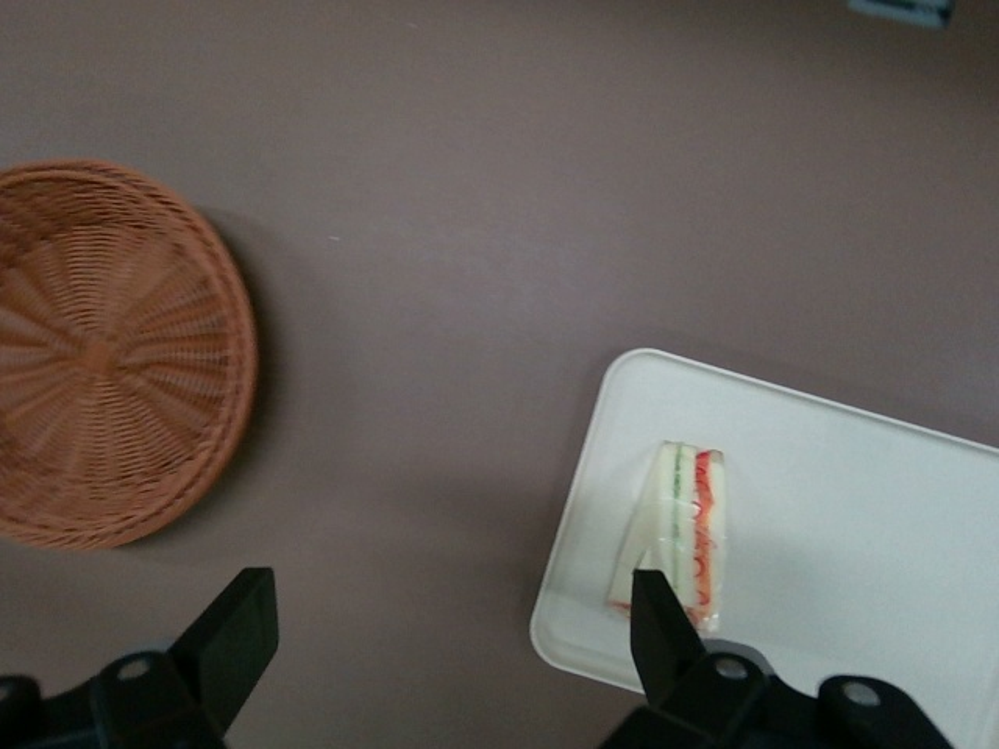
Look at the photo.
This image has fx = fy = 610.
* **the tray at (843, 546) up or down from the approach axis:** down
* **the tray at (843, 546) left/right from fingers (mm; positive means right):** 283
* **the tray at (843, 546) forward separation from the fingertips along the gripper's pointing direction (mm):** 294
